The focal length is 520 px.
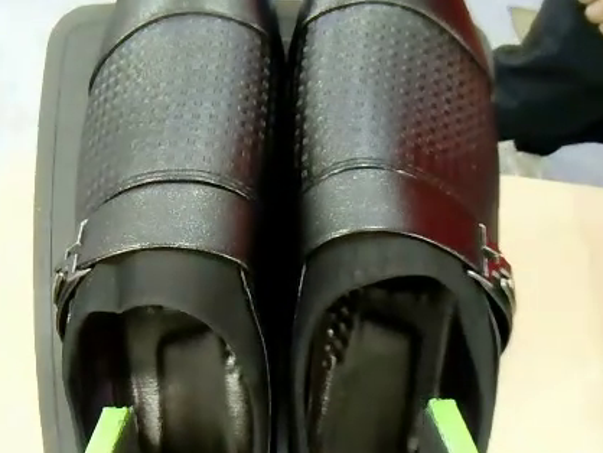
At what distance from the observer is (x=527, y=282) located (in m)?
0.322

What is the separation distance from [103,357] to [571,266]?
30.4 cm

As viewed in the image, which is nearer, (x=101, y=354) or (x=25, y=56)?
(x=101, y=354)

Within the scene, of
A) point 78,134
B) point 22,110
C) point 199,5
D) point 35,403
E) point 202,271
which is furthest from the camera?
point 22,110

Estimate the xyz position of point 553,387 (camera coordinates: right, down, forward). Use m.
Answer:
(0.167, 0.102, 0.306)

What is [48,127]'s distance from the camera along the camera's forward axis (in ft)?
0.742

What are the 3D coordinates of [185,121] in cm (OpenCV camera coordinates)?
(-3.7, -3.4, 16.6)

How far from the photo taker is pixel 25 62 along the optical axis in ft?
4.445

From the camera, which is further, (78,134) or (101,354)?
(78,134)

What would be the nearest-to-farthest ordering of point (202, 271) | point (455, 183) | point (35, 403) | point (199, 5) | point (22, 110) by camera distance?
point (202, 271) → point (455, 183) → point (199, 5) → point (35, 403) → point (22, 110)

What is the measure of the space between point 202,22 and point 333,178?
7.9 centimetres

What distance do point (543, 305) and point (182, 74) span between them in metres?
0.269

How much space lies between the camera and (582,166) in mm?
1281

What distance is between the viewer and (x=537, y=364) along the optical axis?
310 mm

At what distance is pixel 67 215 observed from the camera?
22.4 centimetres

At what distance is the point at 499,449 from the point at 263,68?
0.266 m

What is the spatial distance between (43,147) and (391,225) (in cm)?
17.3

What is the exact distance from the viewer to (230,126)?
6.63 inches

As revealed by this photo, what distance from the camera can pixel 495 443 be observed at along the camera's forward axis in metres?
0.297

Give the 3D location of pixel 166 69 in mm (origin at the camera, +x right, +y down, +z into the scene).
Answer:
(-46, -55, 174)

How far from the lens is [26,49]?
53.77 inches

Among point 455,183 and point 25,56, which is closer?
point 455,183
